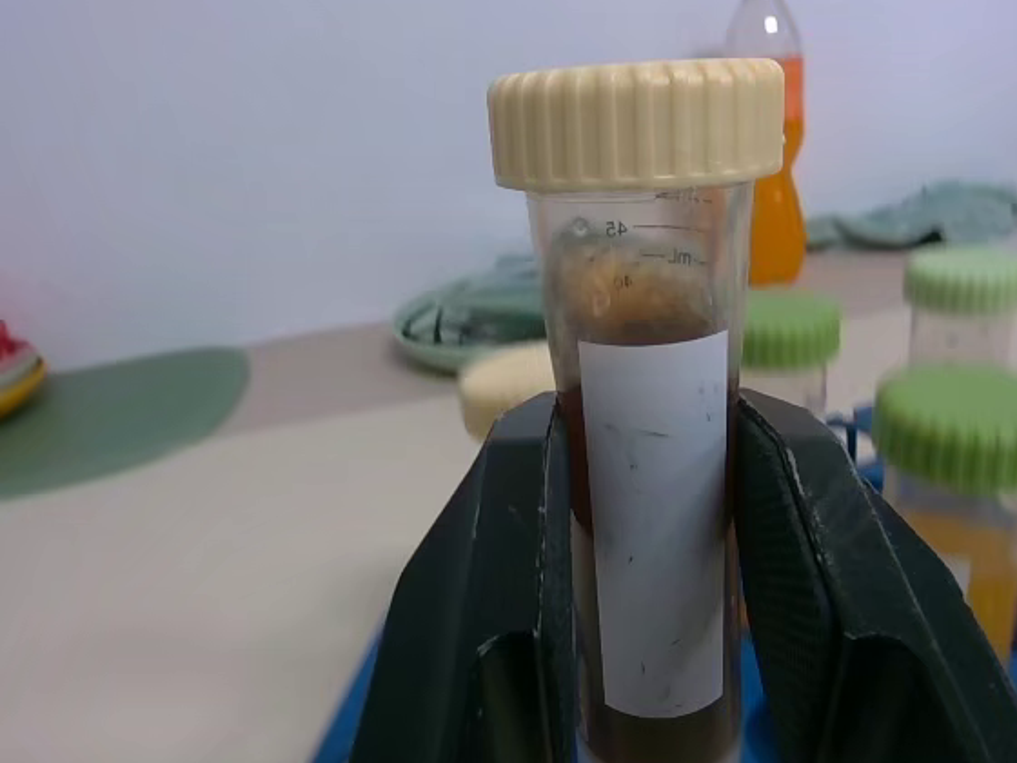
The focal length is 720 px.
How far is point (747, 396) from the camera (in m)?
0.09
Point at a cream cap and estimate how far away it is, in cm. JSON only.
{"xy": [656, 122], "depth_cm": 7.2}
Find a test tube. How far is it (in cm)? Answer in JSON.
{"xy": [640, 158], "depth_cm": 7.3}
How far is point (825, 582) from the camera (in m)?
0.06
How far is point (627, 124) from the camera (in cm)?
7.3
